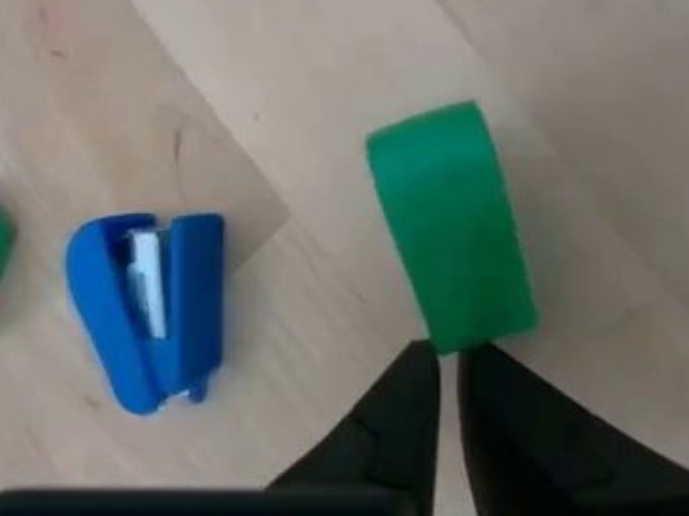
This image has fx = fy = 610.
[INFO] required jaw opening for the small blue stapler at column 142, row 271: 2.7 cm.
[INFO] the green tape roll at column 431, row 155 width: 1.7 cm.
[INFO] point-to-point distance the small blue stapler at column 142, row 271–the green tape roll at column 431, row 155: 6.5 cm.
